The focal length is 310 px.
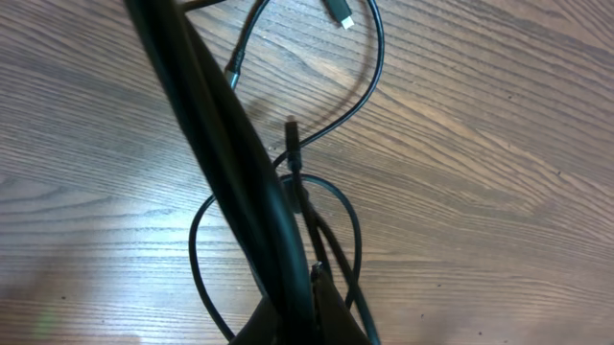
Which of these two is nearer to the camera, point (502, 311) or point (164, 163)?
point (164, 163)

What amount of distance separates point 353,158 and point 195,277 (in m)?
0.20

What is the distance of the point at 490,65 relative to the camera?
287mm

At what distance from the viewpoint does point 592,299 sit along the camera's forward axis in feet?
1.88

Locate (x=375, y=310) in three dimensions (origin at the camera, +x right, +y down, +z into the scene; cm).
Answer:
(9.0, 18.4, 41.5)

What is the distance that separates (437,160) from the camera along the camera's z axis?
12.69 inches

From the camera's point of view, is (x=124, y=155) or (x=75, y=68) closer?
(x=75, y=68)

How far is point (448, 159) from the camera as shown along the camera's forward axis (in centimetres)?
32.6

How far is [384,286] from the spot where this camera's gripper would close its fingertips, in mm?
334

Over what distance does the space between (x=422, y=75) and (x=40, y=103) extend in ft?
0.96

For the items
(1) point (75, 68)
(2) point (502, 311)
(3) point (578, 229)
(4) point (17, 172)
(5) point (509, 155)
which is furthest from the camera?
(2) point (502, 311)

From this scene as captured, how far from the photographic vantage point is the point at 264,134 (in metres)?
0.26

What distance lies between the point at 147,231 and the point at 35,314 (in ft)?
0.44

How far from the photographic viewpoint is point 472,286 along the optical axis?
0.45 metres

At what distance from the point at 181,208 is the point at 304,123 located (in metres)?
0.13

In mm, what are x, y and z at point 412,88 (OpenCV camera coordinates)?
(92, -75, 276)

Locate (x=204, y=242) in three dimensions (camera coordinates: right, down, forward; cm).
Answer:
(-9.8, 6.6, 29.5)

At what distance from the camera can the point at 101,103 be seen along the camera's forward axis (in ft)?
0.72

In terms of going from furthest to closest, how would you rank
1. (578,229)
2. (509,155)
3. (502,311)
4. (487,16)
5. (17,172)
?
(502,311) → (578,229) → (509,155) → (487,16) → (17,172)

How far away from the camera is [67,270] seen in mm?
272

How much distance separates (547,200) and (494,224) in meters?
0.08

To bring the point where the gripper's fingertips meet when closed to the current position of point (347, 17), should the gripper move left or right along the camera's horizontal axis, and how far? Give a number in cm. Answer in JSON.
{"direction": "right", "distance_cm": 3.1}

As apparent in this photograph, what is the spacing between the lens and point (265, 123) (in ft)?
0.84

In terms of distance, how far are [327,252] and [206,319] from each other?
0.15m

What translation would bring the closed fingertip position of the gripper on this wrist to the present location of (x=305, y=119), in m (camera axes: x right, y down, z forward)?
(-0.001, -0.079, 0.169)

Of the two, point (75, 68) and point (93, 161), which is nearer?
point (75, 68)

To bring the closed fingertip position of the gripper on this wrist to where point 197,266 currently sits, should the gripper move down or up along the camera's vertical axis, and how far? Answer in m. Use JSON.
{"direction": "down", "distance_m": 0.059}
